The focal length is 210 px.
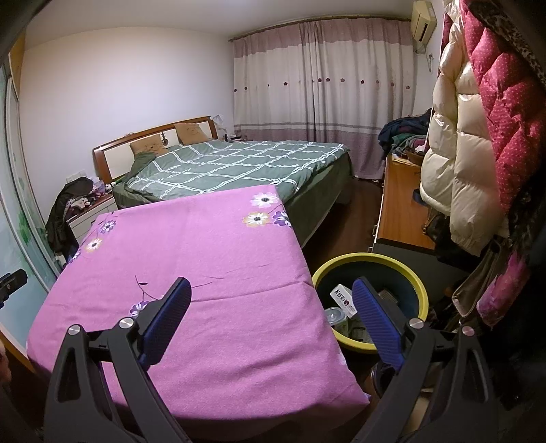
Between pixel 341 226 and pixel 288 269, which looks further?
pixel 341 226

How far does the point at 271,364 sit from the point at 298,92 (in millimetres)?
3315

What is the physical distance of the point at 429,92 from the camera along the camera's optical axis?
177.4 cm

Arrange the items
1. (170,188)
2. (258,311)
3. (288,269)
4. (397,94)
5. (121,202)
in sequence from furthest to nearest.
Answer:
1. (397,94)
2. (121,202)
3. (170,188)
4. (288,269)
5. (258,311)

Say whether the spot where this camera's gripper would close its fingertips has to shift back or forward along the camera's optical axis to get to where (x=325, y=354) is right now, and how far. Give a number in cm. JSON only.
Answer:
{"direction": "forward", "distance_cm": 7.6}

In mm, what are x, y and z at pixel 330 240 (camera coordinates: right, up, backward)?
(496, -146, -1697)

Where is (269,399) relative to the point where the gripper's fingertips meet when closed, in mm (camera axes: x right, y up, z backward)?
(-3, -149, -33)

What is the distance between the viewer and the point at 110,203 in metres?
1.65

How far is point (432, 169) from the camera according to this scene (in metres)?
0.37

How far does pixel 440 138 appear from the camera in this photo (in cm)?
31.2

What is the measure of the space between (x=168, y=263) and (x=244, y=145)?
7.826 feet

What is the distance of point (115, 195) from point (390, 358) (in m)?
2.35

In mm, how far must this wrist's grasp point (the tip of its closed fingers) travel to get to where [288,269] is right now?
218

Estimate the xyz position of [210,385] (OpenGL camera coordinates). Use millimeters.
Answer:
(-69, -183, -177)

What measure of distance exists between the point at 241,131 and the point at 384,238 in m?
3.41

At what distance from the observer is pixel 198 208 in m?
0.55

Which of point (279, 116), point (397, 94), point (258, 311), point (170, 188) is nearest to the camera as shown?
point (258, 311)

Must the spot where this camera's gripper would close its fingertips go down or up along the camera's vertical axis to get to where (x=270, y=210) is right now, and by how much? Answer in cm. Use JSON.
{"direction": "up", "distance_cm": 6.6}

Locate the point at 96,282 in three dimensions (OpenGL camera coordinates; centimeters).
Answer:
(-37.2, -12.7, -31.8)

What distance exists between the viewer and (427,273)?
0.60 metres

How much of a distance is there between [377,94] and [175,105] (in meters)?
2.78

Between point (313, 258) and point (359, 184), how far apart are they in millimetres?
1689

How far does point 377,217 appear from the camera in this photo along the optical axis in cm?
194.5

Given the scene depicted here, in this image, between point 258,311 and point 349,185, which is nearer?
point 258,311

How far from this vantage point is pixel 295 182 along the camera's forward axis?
113.9 cm

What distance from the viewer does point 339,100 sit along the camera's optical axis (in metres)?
2.47
